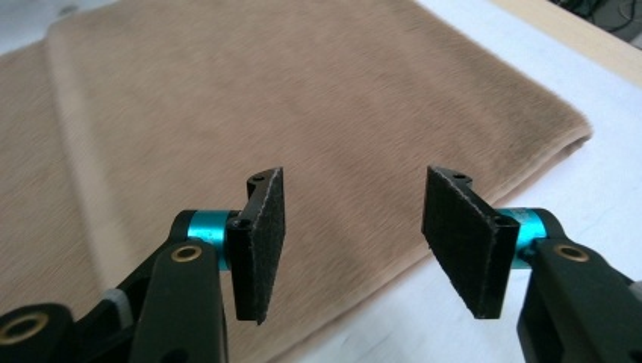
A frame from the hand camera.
Input: Tell me the distance between the camera and the point at (100, 214). (Unit: centimeters) No need to be exact.
Output: Depth: 20 cm.
Input: Tell me the distance between the camera and the point at (503, 335). (Unit: centimeters) No need to be exact.
Output: Depth: 16 cm.
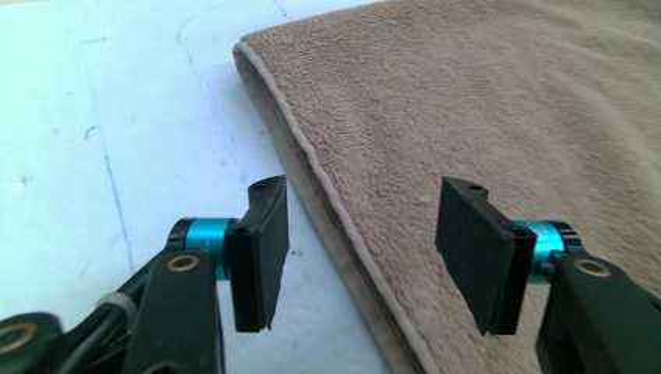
Input: Tell me the distance between the camera and the point at (114, 123). (Unit: centimeters) No need to be exact.
Output: Depth: 16 cm.
Input: Tell me the distance between the camera and the point at (387, 167). (Unit: centimeters) No need to be exact.
Output: Depth: 16 cm.
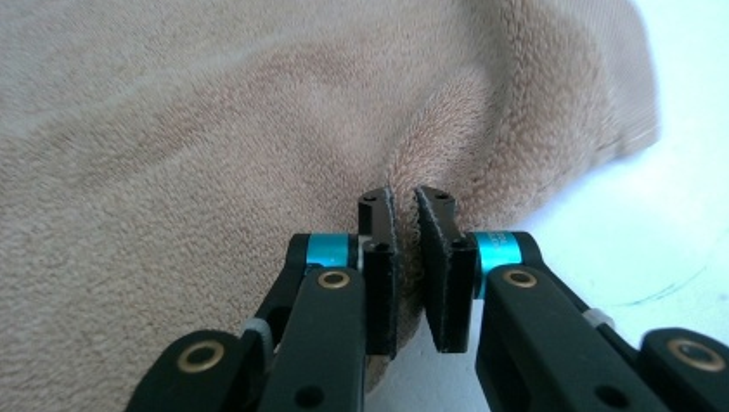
Input: Tell me the distance between the camera and the point at (722, 263). (Unit: centimeters) No need to be exact.
Output: Depth: 10 cm.
Input: Tell me the distance between the camera and the point at (593, 104). (Unit: centimeters) No need to be exact.
Output: Depth: 10 cm.
